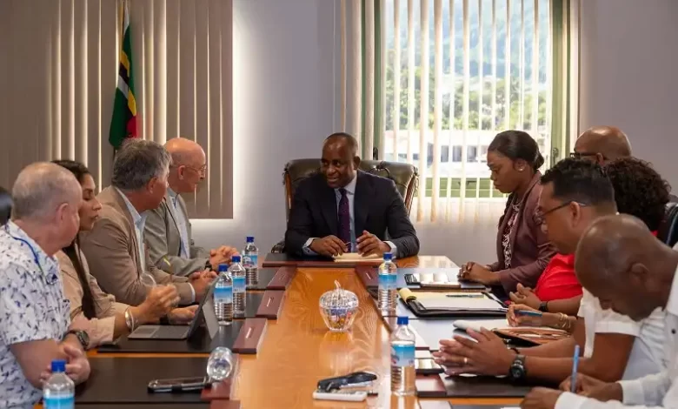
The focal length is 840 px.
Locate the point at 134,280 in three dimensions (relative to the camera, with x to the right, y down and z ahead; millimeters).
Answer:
(-834, 310, 3404)

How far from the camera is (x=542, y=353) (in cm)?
244

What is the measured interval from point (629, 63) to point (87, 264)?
479cm

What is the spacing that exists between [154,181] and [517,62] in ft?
11.9

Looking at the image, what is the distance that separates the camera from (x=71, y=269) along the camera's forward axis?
2.88 m

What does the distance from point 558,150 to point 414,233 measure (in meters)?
2.01

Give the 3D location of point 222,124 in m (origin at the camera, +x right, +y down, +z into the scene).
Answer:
(-0.87, -0.60, 6.30)

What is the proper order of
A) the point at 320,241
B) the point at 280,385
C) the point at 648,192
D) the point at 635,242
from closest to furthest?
the point at 635,242, the point at 280,385, the point at 648,192, the point at 320,241

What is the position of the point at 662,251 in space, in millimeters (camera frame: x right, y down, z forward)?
(704, 101, 1817)

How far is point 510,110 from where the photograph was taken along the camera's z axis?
6.34m

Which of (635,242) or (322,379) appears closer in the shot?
(635,242)

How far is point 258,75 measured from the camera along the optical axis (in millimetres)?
6414

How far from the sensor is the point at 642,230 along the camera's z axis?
1845mm

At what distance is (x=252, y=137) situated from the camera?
645 cm

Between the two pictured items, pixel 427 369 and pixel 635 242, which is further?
pixel 427 369

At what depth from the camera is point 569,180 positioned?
2.57 meters

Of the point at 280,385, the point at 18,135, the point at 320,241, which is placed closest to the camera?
the point at 280,385

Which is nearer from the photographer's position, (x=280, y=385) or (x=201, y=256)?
(x=280, y=385)

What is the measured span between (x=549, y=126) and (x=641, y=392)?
15.2 feet

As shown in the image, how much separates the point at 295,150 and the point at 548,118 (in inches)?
76.7

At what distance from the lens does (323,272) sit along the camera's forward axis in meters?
4.11

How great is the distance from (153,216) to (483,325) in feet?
6.71

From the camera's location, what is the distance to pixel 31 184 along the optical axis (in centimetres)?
225
